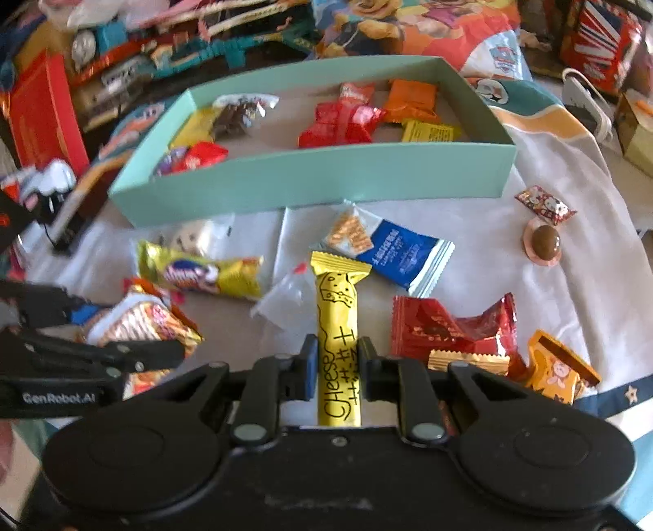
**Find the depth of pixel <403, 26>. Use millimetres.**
350 millimetres.

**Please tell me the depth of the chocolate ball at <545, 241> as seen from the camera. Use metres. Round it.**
0.20 metres.

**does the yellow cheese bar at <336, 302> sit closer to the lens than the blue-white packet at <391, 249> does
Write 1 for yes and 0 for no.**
1

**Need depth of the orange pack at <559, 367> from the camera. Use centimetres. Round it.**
14 centimetres.

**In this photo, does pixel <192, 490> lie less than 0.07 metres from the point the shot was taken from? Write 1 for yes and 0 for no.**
1

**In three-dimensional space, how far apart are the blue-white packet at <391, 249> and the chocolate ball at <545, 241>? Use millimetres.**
131 millimetres.

